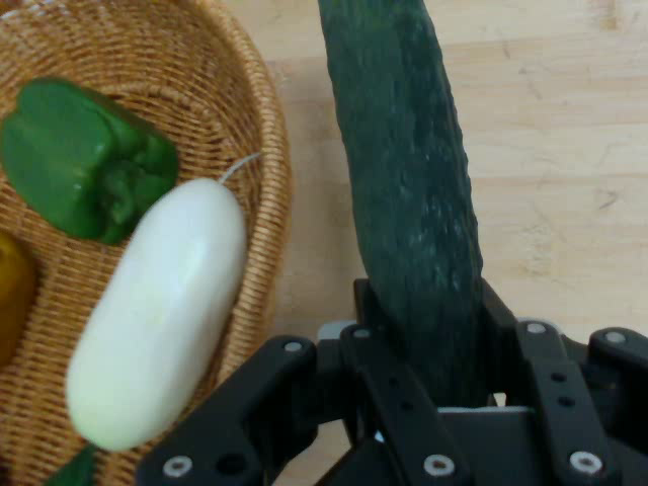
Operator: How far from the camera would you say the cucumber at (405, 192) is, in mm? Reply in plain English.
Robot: Along the camera's viewing axis, the cucumber at (405, 192) is 162 mm out.
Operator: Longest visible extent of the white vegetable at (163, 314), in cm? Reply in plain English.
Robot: A ruler laid along the white vegetable at (163, 314) would read about 15.3 cm.
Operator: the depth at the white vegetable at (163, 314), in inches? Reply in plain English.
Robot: The white vegetable at (163, 314) is at a depth of 11.0 in.
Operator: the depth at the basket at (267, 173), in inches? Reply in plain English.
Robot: The depth of the basket at (267, 173) is 10.7 in.
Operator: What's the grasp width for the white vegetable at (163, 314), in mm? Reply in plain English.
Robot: Edge to edge, the white vegetable at (163, 314) spans 58 mm.
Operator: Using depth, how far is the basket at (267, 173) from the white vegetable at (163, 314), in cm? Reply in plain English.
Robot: From the basket at (267, 173) to the white vegetable at (163, 314) it is 8.0 cm.
